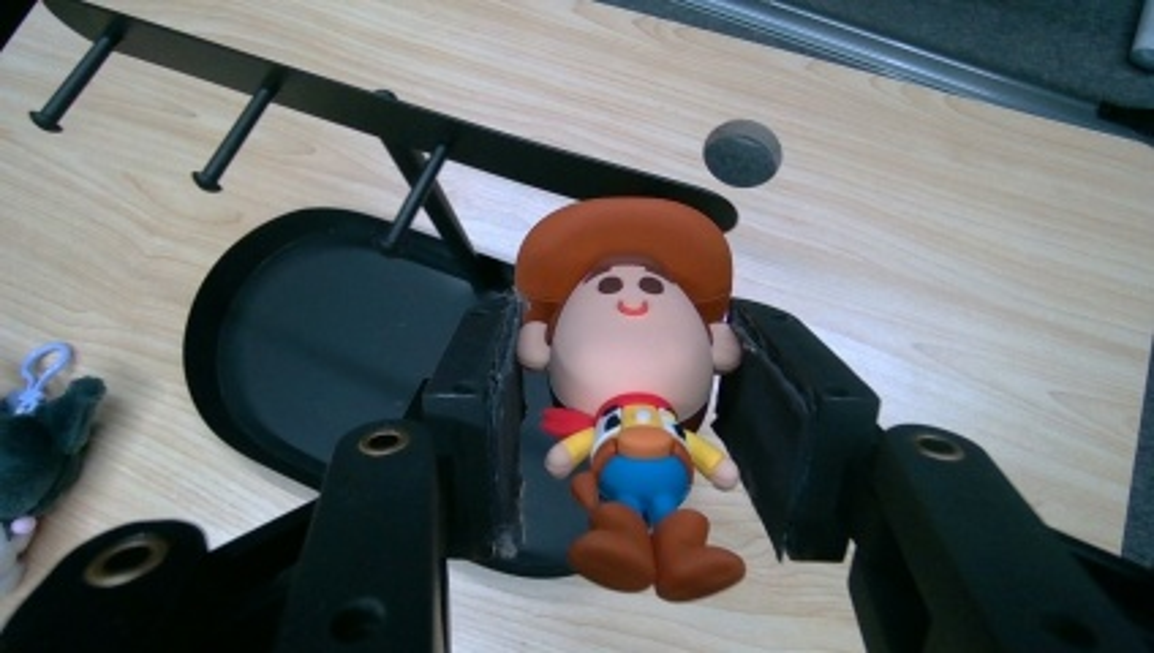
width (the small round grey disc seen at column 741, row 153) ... 5.0 cm
